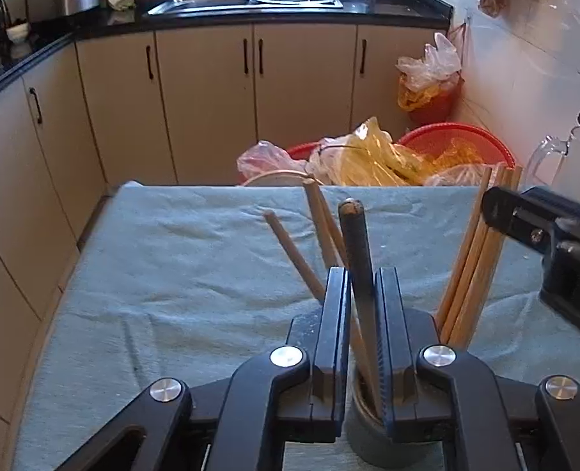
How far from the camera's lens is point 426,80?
109.6 centimetres

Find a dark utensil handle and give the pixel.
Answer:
[360, 257]

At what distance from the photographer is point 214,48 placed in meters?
1.26

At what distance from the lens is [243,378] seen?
7.6cm

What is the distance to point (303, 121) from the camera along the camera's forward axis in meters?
1.45

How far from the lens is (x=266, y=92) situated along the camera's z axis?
1.38 m

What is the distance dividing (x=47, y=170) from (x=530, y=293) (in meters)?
1.40

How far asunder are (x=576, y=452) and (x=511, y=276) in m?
0.42

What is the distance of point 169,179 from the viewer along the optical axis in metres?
1.65

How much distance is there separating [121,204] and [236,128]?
103.4cm

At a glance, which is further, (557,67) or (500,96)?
(500,96)

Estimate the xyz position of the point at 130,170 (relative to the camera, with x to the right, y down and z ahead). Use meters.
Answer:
(-0.710, -0.257, 1.621)

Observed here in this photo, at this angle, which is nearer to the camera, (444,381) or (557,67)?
(444,381)

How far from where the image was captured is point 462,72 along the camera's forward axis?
1119mm

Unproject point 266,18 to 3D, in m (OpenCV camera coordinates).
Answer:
(-0.105, -0.723, 1.190)

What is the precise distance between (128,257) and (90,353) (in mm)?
134

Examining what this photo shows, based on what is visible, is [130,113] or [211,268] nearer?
[211,268]

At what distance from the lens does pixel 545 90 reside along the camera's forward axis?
688mm
